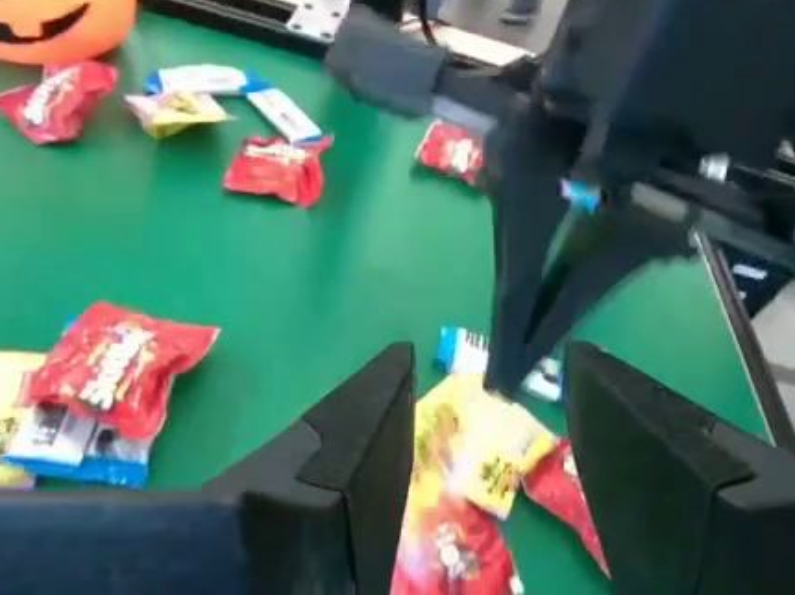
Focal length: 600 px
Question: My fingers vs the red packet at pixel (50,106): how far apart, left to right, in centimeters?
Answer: The TCP must translate sideways to align with the red packet at pixel (50,106), by 29.1 cm to the left.

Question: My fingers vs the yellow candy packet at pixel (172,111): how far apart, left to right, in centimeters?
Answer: The TCP must translate sideways to align with the yellow candy packet at pixel (172,111), by 21.9 cm to the left.

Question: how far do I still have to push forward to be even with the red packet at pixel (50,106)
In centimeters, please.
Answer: In the pointing direction, the distance still to close between the jaws and the red packet at pixel (50,106) is 34.0 cm.

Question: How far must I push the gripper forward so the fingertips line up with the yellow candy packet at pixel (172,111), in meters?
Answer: The forward distance from the fingertips along the gripper's axis to the yellow candy packet at pixel (172,111) is 0.376 m.

